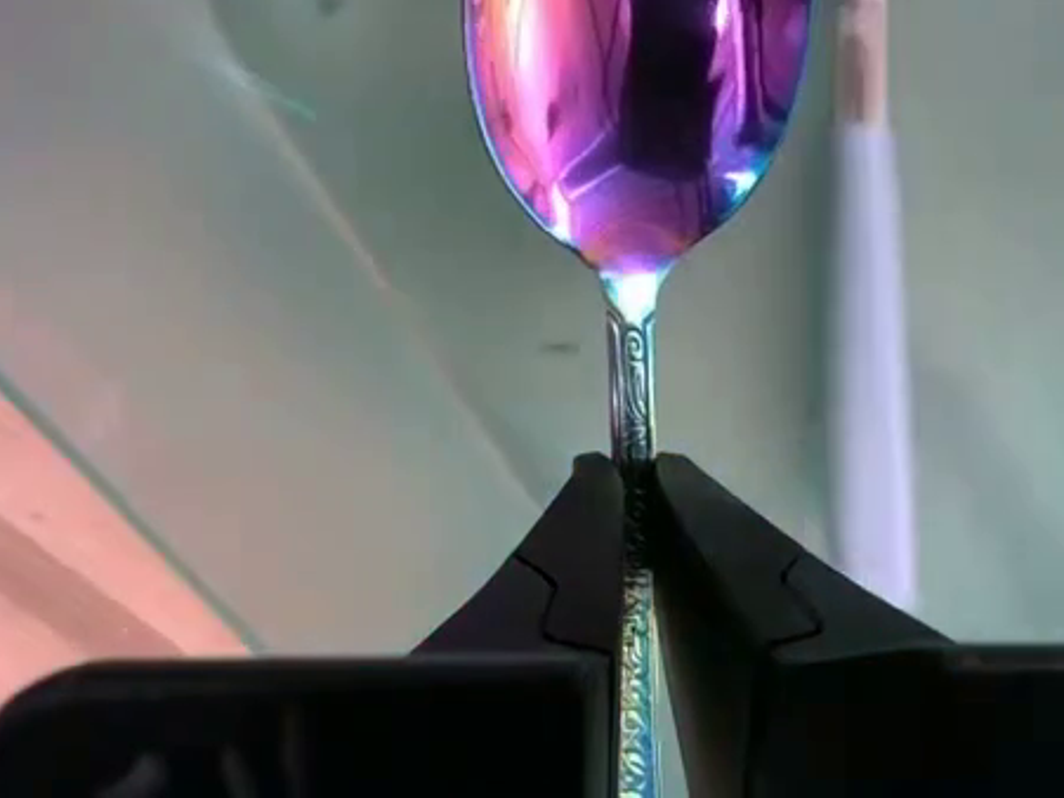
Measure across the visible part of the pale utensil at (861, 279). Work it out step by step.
Physical size ≈ 1.2 cm
Endpoints: (830, 281), (901, 278)
Size in pixels = sqrt((901 - 830)^2 + (281 - 278)^2) = 71 px
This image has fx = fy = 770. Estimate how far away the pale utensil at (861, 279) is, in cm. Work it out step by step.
Distance from the camera = focal length * physical size / size in pixels = 770 * 1.2 / 71 = 13.0 cm
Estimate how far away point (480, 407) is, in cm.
14.8
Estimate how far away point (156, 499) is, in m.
0.159
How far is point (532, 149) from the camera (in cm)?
9.1
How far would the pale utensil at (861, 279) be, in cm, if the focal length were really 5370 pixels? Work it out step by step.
Distance from the camera = focal length * physical size / size in pixels = 5370 * 1.2 / 71 = 90.8 cm
